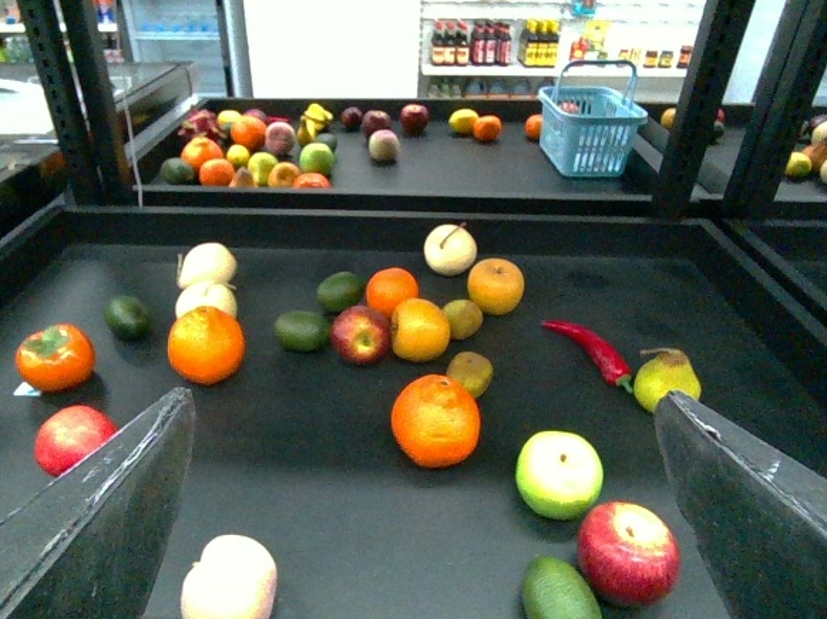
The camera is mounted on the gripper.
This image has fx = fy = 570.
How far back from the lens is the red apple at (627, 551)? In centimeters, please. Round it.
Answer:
47 cm
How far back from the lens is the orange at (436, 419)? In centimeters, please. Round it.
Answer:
59 cm
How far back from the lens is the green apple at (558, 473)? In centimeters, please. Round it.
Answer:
55 cm
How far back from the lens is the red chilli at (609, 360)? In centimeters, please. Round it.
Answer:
75 cm
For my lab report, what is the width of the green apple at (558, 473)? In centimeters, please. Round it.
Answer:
8 cm
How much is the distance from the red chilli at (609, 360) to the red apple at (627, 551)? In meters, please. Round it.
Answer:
0.32 m
